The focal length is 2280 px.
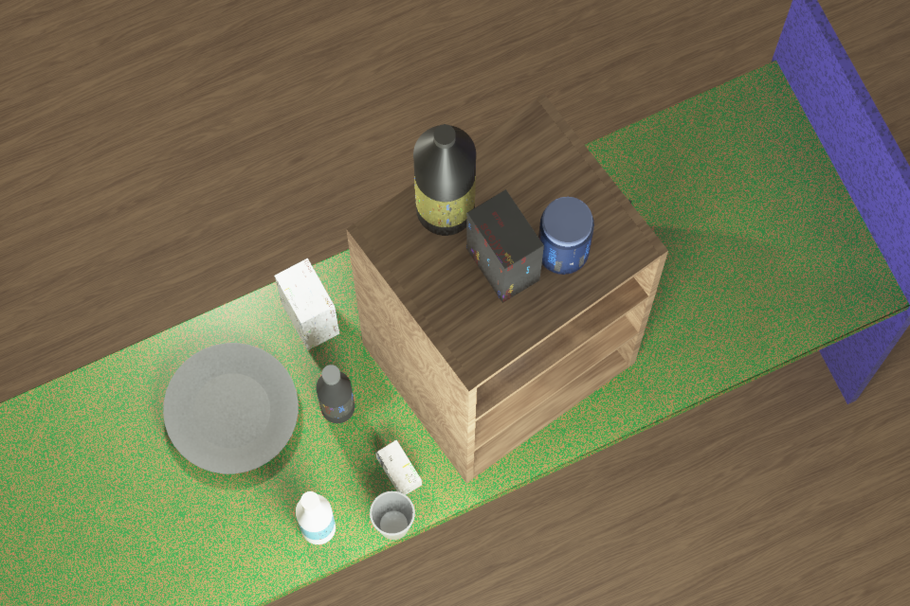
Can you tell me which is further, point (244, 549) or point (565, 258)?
point (244, 549)

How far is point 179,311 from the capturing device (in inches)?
187.98

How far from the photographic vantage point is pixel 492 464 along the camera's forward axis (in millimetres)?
3967

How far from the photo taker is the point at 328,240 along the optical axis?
15.808ft

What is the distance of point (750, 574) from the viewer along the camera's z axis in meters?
4.619

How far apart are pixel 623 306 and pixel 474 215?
0.452 metres

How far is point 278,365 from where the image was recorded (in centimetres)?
399.6

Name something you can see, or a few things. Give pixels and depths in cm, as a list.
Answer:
- bottle (335, 395): 383.5 cm

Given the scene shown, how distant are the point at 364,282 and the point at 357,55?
1.457 m

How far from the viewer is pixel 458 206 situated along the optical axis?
10.787 feet

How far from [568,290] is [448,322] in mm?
183

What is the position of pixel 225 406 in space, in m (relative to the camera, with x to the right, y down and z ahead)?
(-0.402, 0.182, 3.994)

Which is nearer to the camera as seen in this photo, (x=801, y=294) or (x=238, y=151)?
(x=801, y=294)

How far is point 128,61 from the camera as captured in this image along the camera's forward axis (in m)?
4.933

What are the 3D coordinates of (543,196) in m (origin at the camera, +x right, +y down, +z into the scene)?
(0.133, -0.160, 3.420)

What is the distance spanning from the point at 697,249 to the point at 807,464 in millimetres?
793

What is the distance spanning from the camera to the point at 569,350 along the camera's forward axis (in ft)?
11.721

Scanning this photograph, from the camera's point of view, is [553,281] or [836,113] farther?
[836,113]
